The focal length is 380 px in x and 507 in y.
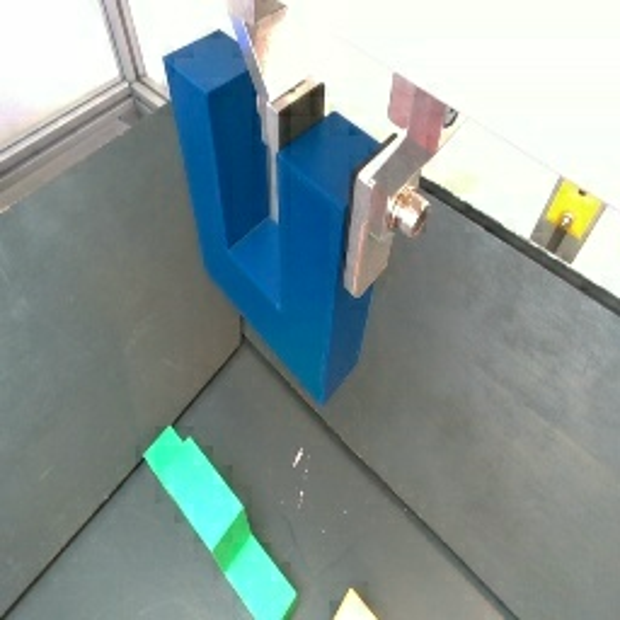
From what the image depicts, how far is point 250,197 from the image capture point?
199 millimetres

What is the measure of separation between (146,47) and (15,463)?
63.4 centimetres

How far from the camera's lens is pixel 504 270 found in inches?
12.52

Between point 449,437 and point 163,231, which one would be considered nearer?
point 449,437

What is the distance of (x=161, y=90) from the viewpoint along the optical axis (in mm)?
731

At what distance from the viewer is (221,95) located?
158mm

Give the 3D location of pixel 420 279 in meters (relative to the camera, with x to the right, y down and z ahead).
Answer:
(0.109, -0.023, 0.351)

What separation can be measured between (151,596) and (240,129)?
309mm

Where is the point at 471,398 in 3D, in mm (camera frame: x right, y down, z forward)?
(148, 56, 331)

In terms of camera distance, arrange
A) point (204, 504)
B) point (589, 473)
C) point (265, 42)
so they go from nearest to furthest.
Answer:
point (265, 42)
point (204, 504)
point (589, 473)

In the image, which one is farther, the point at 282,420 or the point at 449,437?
the point at 282,420

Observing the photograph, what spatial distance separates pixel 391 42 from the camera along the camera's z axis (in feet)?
0.255

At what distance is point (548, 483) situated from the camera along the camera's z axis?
304mm

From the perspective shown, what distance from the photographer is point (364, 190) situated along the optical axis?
0.114 meters

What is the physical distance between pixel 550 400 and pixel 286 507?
0.786 feet

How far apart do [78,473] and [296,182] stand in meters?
0.328

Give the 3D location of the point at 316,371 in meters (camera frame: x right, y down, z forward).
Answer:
(0.006, 0.021, 0.184)

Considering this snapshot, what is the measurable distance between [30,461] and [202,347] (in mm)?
169

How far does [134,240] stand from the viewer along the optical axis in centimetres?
37.0

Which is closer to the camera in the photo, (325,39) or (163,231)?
(163,231)

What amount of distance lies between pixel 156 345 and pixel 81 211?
11.6 centimetres

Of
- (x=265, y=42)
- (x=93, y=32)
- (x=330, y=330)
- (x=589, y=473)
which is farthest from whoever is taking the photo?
(x=93, y=32)

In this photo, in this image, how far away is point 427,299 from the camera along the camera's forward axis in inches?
13.70
